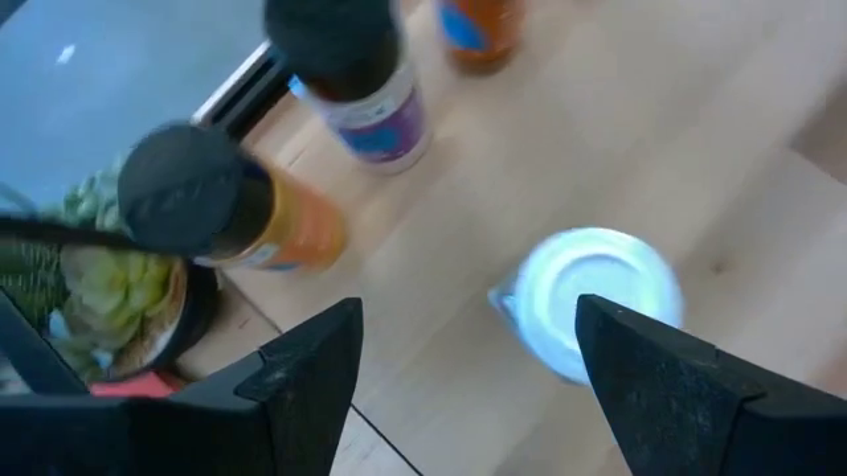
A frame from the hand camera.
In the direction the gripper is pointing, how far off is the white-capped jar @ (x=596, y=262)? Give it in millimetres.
About 17 millimetres

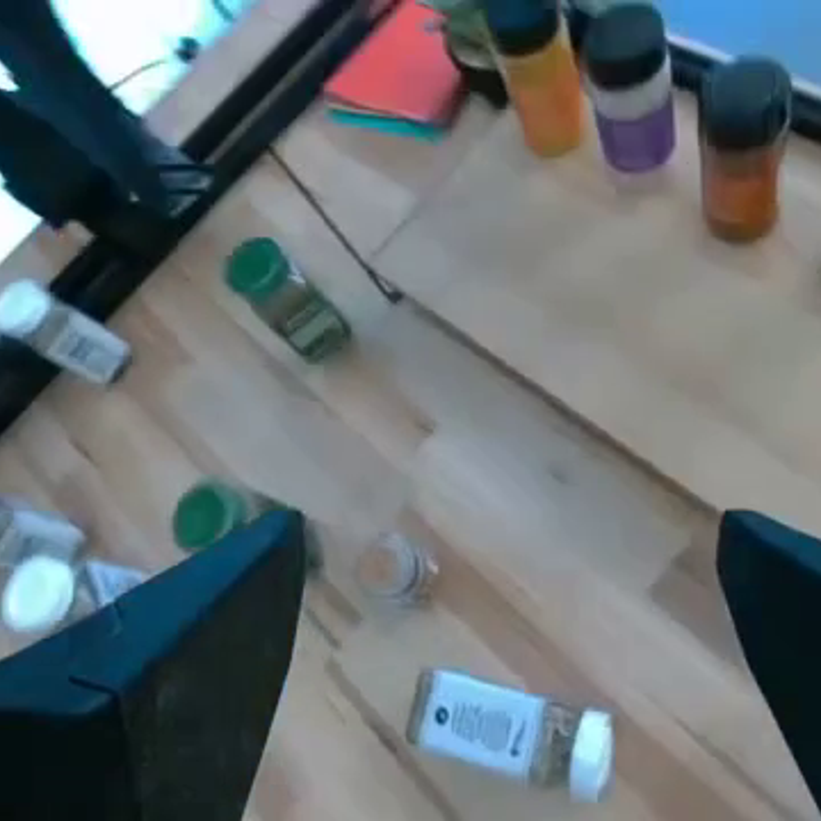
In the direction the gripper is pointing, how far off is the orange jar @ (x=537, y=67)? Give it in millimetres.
About 404 millimetres

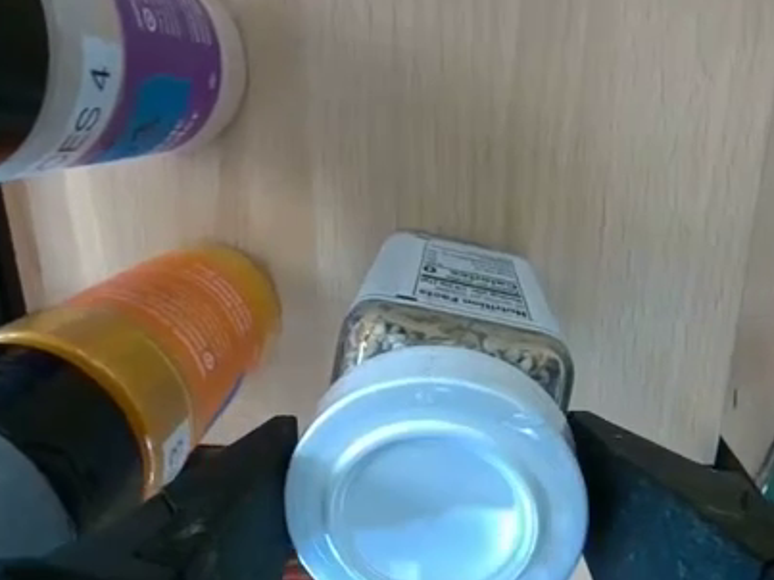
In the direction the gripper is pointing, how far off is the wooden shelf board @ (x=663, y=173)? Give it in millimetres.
About 78 millimetres

